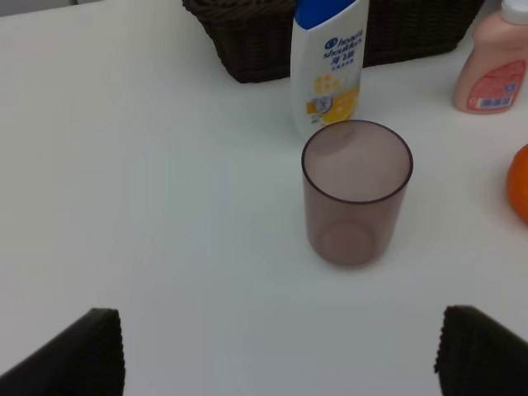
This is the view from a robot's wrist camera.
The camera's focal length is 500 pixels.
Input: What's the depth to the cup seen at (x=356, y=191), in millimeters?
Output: Its depth is about 368 mm.
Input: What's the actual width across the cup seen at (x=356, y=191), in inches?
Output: roughly 2.6 in
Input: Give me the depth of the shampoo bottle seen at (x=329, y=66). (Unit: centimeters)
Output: That's 37.0 cm.
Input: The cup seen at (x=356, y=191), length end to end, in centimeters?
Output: It's 11.0 cm long.
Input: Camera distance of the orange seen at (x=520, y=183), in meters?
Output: The depth is 0.388 m.
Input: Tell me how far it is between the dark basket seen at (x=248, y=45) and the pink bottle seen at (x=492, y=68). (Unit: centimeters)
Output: About 21.4 cm apart.
